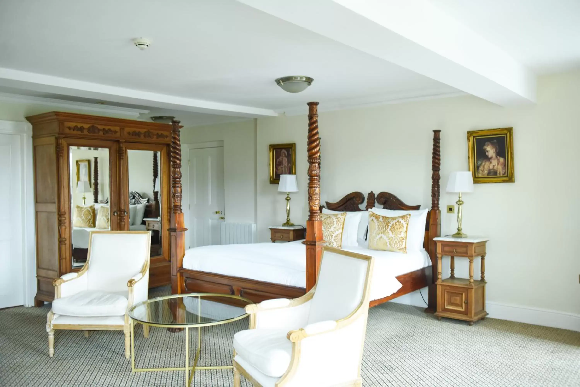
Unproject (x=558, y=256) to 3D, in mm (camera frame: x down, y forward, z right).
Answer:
(590, 4535, 2537)

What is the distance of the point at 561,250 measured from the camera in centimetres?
451

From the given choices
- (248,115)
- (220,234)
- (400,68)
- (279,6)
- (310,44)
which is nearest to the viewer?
(279,6)

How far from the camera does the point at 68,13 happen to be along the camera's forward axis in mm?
2811

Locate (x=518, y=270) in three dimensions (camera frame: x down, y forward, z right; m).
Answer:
(0.77, 4.77, 2.27)

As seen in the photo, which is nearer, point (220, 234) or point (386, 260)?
point (386, 260)

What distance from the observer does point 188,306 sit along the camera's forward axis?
11.9 feet

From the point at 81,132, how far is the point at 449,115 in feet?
13.4

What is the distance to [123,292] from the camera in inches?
167

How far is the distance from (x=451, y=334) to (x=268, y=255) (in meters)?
1.81

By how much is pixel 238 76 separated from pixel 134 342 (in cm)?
253

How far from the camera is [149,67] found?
13.3 feet

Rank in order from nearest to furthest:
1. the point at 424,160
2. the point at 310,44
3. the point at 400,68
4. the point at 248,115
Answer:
1. the point at 310,44
2. the point at 400,68
3. the point at 424,160
4. the point at 248,115

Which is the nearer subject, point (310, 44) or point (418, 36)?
point (418, 36)

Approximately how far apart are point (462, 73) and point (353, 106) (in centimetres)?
254

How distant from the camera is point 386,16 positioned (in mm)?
2398

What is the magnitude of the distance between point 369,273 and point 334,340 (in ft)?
1.37

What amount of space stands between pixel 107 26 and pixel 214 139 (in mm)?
4624

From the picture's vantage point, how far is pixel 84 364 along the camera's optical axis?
370 cm

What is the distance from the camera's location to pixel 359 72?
14.2 ft

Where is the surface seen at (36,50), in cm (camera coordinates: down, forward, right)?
(-105, 355, -187)

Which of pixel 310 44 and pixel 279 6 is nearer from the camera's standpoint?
pixel 279 6

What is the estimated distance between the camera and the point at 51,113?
205 inches
